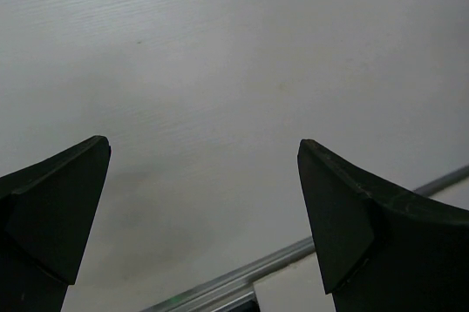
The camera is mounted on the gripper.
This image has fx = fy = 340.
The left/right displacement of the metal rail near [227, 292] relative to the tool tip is 21 millimetres right.
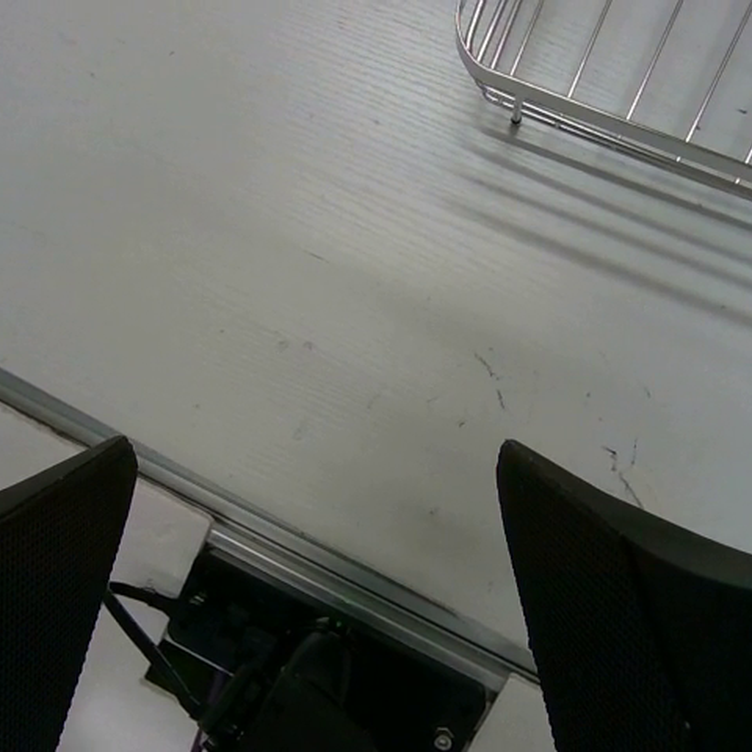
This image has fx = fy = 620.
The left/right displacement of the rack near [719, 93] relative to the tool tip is 197 millimetres right.
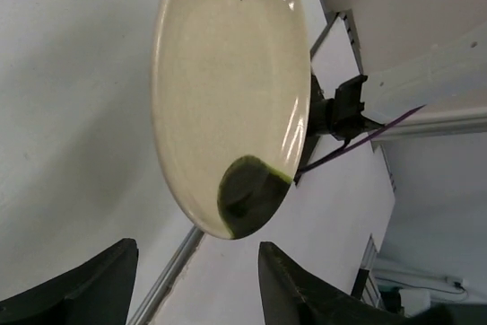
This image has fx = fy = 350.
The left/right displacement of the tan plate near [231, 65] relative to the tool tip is 17 millimetres right.
